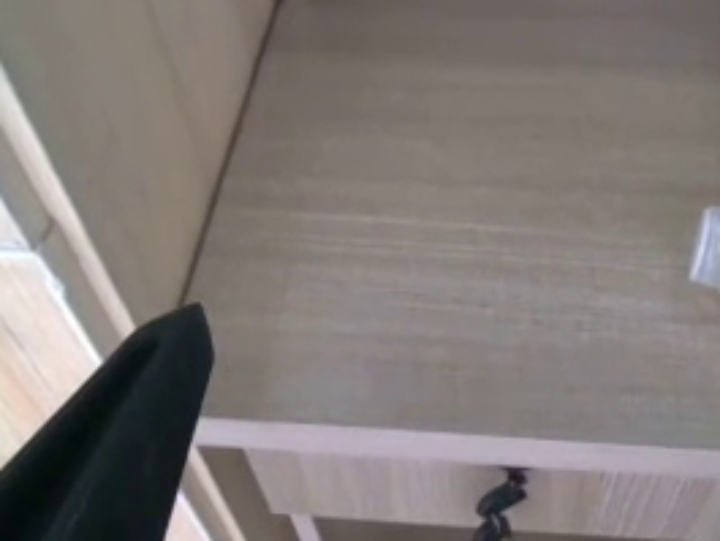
From where the camera stands, is the spot at pixel (585, 164) or the spot at pixel (256, 365) closer?
A. the spot at pixel (256, 365)
B. the spot at pixel (585, 164)
Answer:
A. the spot at pixel (256, 365)
Has the spot at pixel (66, 74) got more than 30in of space between it and the camera?
A. Yes
B. No
Answer:
B. No
Is the spot at pixel (47, 126) located more distant from the camera compared to the spot at pixel (392, 232)?
A. No
B. Yes
Answer:
A. No
Which is the closer of the two, the spot at pixel (430, 50) or the spot at pixel (254, 403)?
A. the spot at pixel (430, 50)
B. the spot at pixel (254, 403)
Answer:
B. the spot at pixel (254, 403)
Can you estimate how far the spot at pixel (392, 232) is from the spot at pixel (430, 50)?
A. 3.2in
B. 6.0in
Answer:
B. 6.0in
